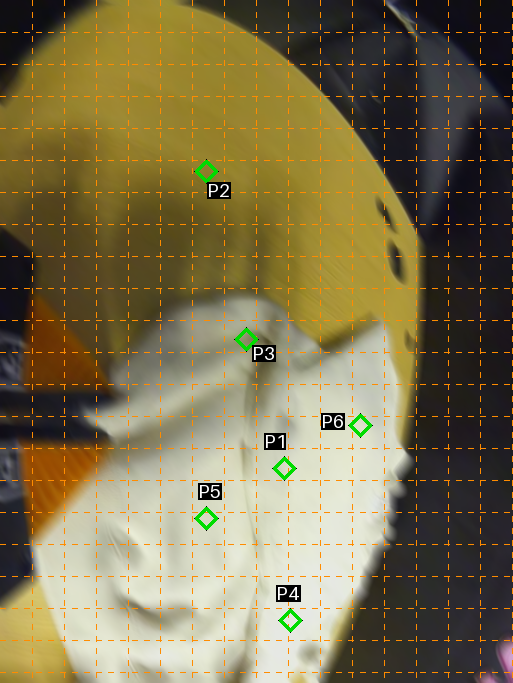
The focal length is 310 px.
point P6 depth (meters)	0.257
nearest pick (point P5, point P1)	point P5
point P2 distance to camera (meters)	0.183
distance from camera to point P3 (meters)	0.186
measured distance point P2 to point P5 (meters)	0.223
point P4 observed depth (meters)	0.220
